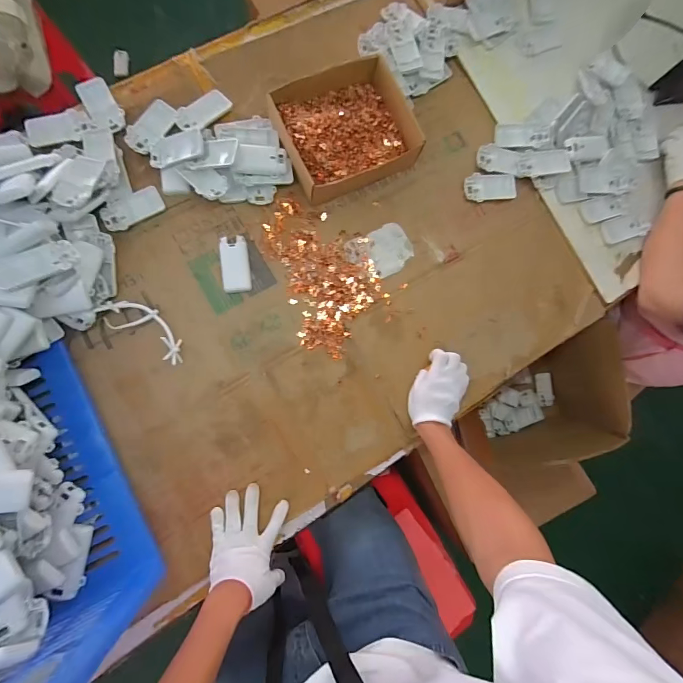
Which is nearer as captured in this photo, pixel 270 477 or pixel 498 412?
pixel 270 477

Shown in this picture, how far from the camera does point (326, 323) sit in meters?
0.641

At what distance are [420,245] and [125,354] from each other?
518 mm

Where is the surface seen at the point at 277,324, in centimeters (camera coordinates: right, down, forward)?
(-10.4, -2.7, 63.3)

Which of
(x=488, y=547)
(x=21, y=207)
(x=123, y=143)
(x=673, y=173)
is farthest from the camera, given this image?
(x=673, y=173)

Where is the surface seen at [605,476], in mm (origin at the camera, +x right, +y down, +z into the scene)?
(1020, 522, 1500)

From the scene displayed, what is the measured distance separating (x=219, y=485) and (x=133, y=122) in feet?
1.961

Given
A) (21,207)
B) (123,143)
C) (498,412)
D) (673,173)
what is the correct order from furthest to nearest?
(498,412), (673,173), (123,143), (21,207)

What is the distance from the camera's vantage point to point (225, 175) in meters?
0.622

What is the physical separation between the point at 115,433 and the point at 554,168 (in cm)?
84.7

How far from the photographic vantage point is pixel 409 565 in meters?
0.593

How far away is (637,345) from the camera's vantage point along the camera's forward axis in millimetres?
884

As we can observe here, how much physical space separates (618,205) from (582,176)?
8.7 cm

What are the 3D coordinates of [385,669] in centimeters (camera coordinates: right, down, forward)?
(5.2, 38.1, 45.2)

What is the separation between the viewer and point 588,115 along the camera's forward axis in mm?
713

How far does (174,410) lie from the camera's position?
605 millimetres

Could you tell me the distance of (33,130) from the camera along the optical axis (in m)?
0.606

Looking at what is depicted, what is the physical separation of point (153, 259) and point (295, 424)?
0.346 metres

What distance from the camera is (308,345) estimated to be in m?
0.635

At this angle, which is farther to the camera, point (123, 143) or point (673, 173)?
point (673, 173)

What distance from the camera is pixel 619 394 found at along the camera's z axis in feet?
2.814

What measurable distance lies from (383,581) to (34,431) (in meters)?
0.508

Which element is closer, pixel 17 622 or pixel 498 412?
pixel 17 622
